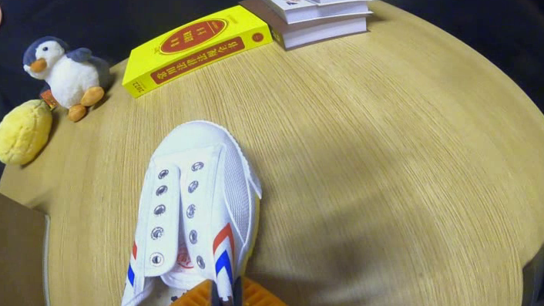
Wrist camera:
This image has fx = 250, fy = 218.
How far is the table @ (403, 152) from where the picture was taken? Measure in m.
0.221 m.
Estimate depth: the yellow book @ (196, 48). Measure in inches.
Roughly 14.1 in.
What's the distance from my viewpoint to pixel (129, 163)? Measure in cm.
I'd say 28.7 cm.
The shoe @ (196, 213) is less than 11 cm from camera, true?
no
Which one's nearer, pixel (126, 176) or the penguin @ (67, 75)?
Pixel (126, 176) is closer.
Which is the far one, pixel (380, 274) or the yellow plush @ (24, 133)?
Looks like the yellow plush @ (24, 133).
